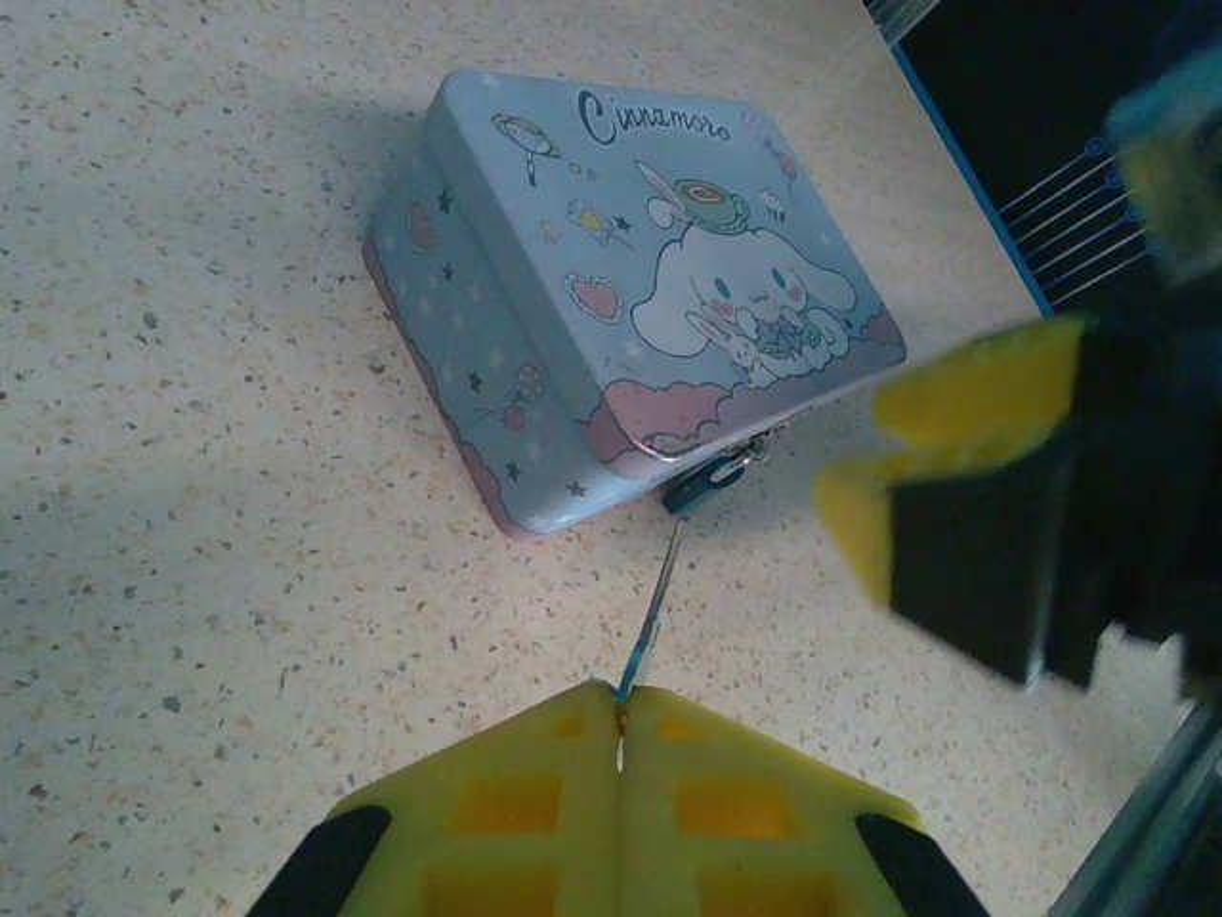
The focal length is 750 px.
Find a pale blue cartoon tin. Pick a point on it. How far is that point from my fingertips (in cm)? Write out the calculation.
Where the fingertips would meet: pixel (621, 730), depth ≈ 9.3 cm
Pale blue cartoon tin: pixel (621, 281), depth ≈ 21.4 cm
Ahead = object depth - fingertip depth = 21.4 - 9.3 = 12.1 cm
Right of the fingertips ≈ 0.2 cm
Down from the fingertips ≈ -8.5 cm
Total distance = √(ahead² + right² + down²) = √(12.1² + 0.2² + (-8.5)²) = 14.8 cm
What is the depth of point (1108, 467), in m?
0.148
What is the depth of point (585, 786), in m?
0.068
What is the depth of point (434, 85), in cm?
32.0
